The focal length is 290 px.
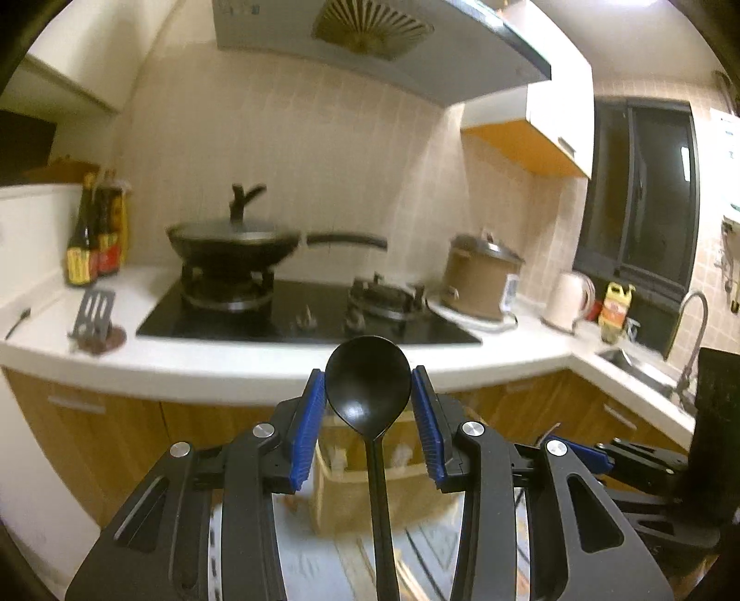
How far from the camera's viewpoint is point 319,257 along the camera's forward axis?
94.9cm

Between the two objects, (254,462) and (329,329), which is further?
(329,329)

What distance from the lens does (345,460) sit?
10.97 inches

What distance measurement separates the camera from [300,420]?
8.7 cm

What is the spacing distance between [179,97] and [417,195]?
0.934 metres

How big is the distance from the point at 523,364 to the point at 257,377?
0.582 meters

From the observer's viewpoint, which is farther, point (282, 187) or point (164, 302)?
point (282, 187)

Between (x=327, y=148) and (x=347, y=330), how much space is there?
63.2 cm

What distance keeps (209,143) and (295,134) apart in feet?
0.912

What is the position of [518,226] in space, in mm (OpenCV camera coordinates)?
(753, -404, 1259)

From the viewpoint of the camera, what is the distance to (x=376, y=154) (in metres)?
0.894

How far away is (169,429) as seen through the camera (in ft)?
1.131

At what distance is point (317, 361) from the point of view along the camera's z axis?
0.433 metres

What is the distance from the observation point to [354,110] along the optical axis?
0.806m

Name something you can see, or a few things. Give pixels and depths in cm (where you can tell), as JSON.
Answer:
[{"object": "black gas hob", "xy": [305, 315], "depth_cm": 51.9}, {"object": "brown rice cooker", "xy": [481, 282], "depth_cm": 83.4}, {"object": "L-shaped white table", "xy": [259, 365], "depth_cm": 38.2}, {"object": "lidded black wok", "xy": [231, 243], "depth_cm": 45.6}, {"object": "slotted spatula", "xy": [95, 310]}, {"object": "black plastic ladle", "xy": [368, 393], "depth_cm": 11.4}]

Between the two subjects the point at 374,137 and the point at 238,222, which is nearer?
the point at 238,222

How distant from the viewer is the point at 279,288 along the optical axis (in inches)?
28.95

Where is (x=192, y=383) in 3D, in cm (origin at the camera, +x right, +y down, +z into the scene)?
(-24.1, 10.4, 32.3)
